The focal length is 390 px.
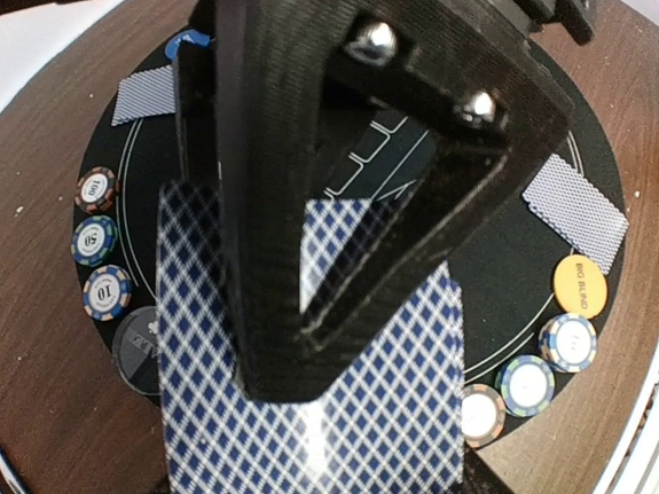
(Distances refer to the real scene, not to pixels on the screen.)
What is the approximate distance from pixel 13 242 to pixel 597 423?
1.656 feet

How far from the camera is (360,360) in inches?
2.82

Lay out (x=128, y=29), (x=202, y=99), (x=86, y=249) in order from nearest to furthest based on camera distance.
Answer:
(x=202, y=99), (x=86, y=249), (x=128, y=29)

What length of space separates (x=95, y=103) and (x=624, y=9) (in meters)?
0.712

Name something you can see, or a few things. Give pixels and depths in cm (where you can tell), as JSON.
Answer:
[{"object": "face-down card", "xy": [575, 210], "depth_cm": 26.3}, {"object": "dark disc", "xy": [138, 343], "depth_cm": 23.2}, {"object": "orange button", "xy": [580, 284], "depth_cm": 24.0}, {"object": "blue button", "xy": [174, 48]}, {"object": "round black mat", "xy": [512, 299], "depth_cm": 24.3}]

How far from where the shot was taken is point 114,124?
30.7 centimetres

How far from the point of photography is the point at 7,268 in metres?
0.264

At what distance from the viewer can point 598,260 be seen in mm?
248

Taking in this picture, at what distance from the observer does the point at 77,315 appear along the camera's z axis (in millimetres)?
249

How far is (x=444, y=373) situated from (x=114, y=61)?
44.3cm

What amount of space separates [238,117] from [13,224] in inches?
14.62

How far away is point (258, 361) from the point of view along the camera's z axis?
0.062m

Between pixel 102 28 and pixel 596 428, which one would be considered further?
pixel 102 28

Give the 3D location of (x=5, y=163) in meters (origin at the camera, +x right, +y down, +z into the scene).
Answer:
(-0.349, -0.092, 0.308)

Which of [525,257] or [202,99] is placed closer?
[202,99]

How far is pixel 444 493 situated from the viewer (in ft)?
0.220

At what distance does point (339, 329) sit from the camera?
6.6cm

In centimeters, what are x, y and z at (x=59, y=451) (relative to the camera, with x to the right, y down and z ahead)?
(-20.3, 15.2, 21.1)
